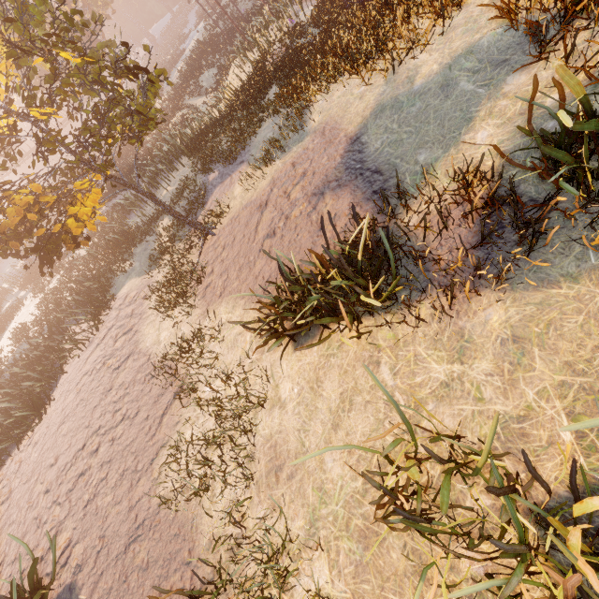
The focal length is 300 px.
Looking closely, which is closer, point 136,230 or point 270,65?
point 136,230

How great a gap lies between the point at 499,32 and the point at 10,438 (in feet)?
53.2

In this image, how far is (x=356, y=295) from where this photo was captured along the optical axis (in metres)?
4.45

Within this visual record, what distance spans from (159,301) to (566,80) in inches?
381

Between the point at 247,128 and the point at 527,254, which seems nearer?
the point at 527,254

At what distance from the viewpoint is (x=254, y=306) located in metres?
6.58

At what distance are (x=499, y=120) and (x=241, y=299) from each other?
5655 mm

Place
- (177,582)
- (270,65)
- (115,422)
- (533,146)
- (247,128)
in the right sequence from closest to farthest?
(533,146) → (177,582) → (115,422) → (247,128) → (270,65)

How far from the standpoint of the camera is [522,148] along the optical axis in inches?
148

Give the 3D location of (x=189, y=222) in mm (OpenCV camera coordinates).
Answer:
(-3402, -2389, 9266)

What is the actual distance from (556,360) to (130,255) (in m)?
14.0

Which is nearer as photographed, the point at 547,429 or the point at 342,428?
the point at 547,429

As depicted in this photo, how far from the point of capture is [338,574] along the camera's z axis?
3332 mm

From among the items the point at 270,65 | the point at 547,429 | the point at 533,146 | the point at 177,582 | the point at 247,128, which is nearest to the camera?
the point at 547,429

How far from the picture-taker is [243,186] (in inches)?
374

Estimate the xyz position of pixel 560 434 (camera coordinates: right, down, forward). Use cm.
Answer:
(236, 122, 271)

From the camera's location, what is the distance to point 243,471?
476cm

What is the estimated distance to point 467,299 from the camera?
3.55 metres

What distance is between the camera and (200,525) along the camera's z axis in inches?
182

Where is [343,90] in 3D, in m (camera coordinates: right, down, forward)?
(1.12, -5.40, 7.74)

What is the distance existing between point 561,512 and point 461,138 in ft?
15.8

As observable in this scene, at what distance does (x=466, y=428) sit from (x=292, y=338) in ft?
9.48

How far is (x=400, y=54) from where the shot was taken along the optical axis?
6.68m
